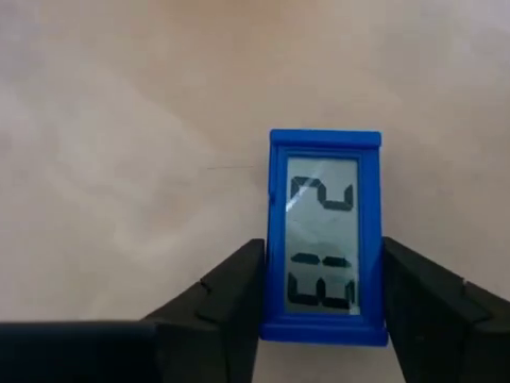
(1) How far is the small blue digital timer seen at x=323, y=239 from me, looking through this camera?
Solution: 97 mm
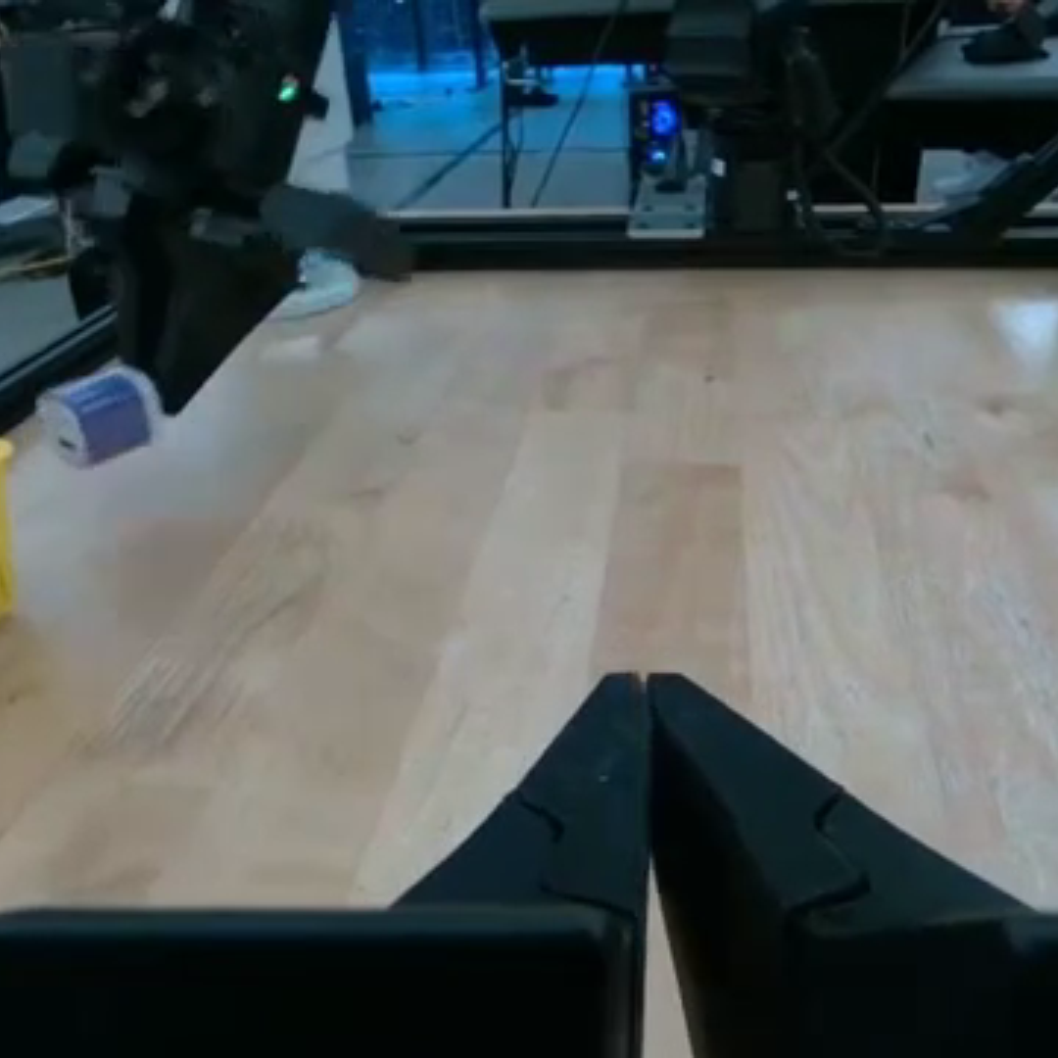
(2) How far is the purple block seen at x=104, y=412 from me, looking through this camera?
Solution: 372 mm
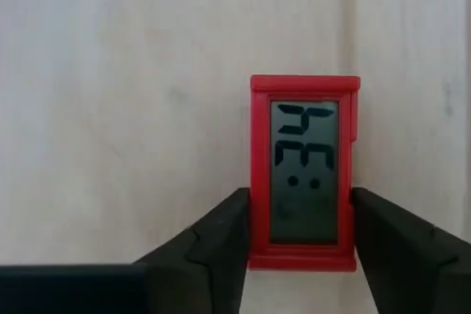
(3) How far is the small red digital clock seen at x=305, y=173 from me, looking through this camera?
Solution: 97 mm
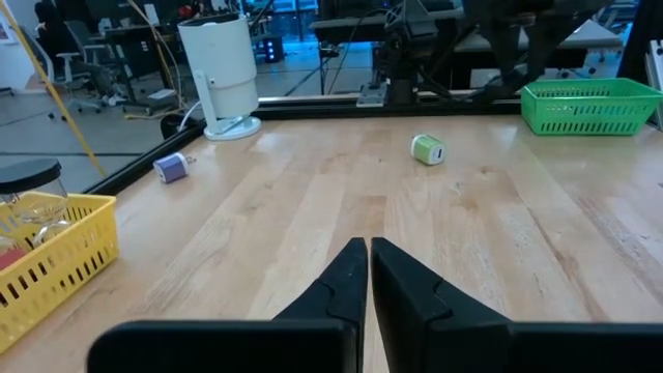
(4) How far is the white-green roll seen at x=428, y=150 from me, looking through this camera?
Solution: 421 mm
